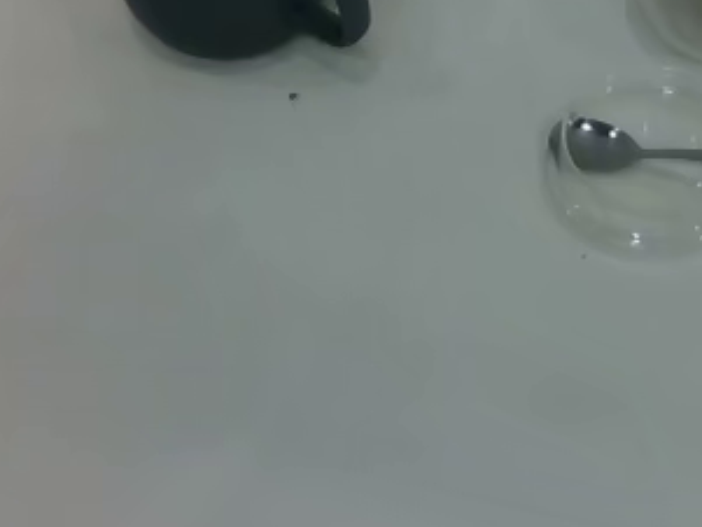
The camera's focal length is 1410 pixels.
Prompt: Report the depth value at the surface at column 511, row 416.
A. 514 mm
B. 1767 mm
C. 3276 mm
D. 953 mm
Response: A. 514 mm

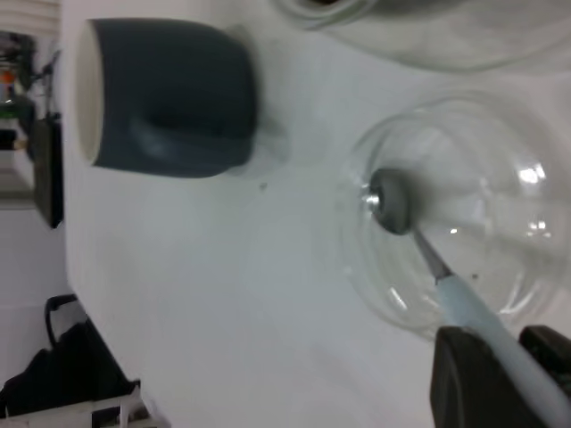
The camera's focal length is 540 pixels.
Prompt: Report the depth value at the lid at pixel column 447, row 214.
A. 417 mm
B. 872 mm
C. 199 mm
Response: C. 199 mm

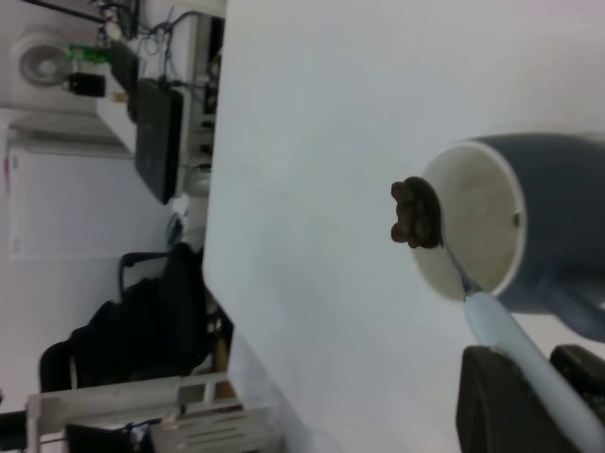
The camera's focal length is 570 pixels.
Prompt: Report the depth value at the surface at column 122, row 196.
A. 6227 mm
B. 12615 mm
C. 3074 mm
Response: C. 3074 mm

